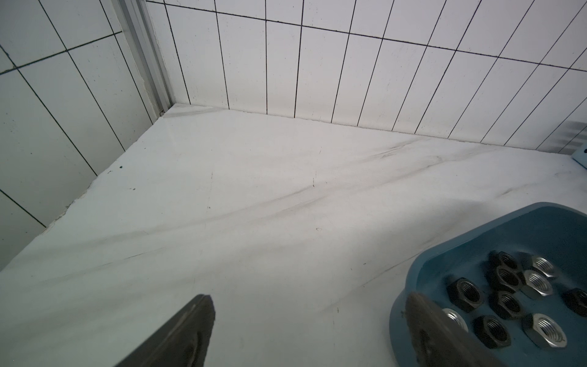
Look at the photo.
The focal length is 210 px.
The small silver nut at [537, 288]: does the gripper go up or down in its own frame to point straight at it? In the gripper's frame, the vertical direction toward the small silver nut at [537, 288] is down.
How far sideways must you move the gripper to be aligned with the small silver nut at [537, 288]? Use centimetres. Roughly 22.6 centimetres right for the small silver nut at [537, 288].
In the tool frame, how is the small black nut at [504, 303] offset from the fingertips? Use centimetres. Measured from the fingertips in the end effector's frame, the small black nut at [504, 303] lies 19.0 centimetres right, 9.4 centimetres down and 6.3 centimetres forward.
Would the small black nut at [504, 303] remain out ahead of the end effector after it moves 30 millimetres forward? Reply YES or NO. YES
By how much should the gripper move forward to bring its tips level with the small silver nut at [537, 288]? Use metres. Approximately 0.072 metres.
